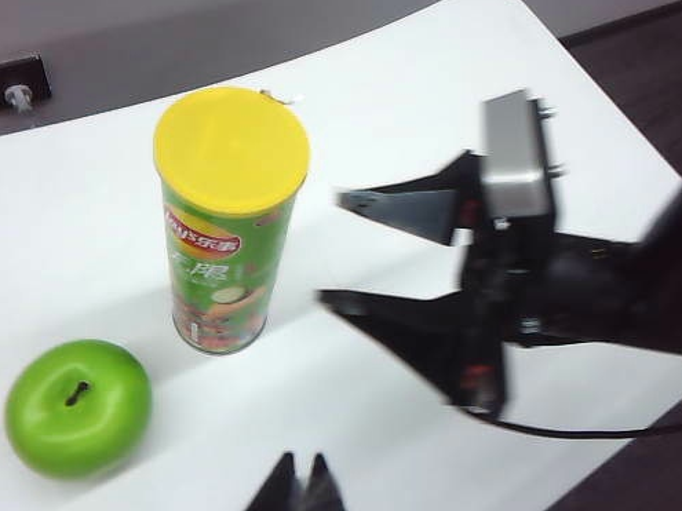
Which is closer: the can at (229, 227), the counter at (433, 76)?
(A) the can
(B) the counter
Answer: (A)
Which is closer: pixel (245, 409), pixel (611, 174)?
(A) pixel (611, 174)
(B) pixel (245, 409)
Answer: (B)
Which is closer: pixel (484, 254), pixel (668, 40)?
(A) pixel (484, 254)
(B) pixel (668, 40)
Answer: (A)
Which is closer: pixel (194, 327), pixel (378, 278)?
(A) pixel (378, 278)
(B) pixel (194, 327)
Answer: (B)
How much is the distance from the counter at (433, 76) to the can at (229, 227)?
(A) 0.400m
(B) 0.635m
Answer: (A)
Give the depth of pixel (80, 194) relative to the camera.
(A) 0.493m
(B) 1.078m
Answer: (A)
Estimate the distance that separates pixel (378, 278) and pixel (80, 194).
(A) 0.154m
(B) 0.378m
(C) 0.242m
(D) 0.592m
Answer: (C)
what is distance between pixel (194, 327) and pixel (484, 254)
(A) 0.094m
(B) 0.200m
Answer: (B)
